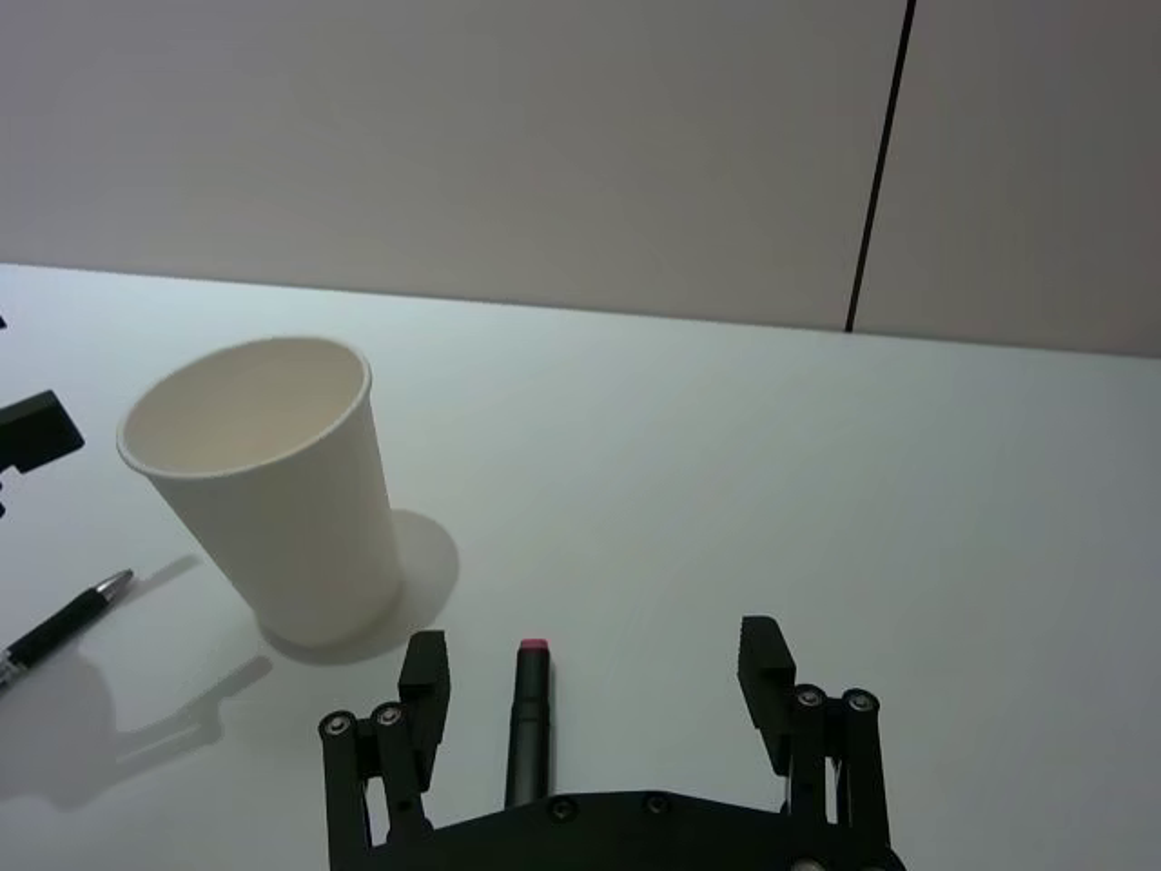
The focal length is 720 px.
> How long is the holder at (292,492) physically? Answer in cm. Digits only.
13.1
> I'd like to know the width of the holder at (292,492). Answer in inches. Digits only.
3.2
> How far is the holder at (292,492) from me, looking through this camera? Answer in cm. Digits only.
24.6
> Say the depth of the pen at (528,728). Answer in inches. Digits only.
10.3
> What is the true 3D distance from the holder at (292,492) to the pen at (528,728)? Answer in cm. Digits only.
12.0
